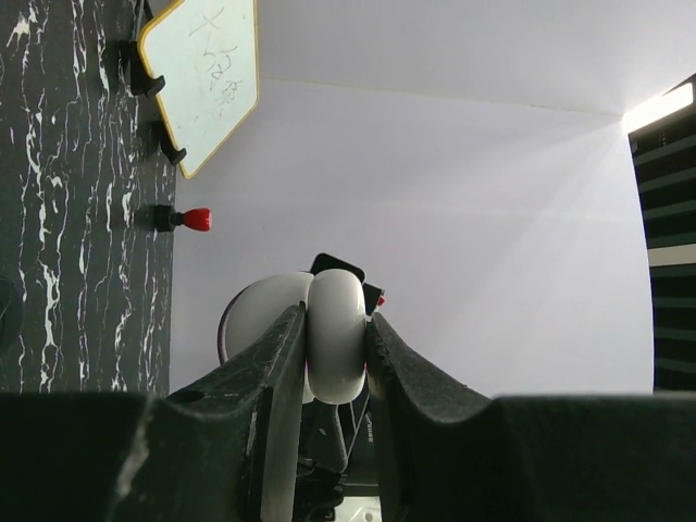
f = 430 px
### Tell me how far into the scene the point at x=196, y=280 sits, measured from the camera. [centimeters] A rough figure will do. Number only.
77

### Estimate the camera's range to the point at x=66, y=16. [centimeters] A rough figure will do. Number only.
35

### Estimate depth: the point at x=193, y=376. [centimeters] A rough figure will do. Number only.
75

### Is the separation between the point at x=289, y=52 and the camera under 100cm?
yes

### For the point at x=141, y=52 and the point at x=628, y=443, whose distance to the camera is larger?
point at x=141, y=52

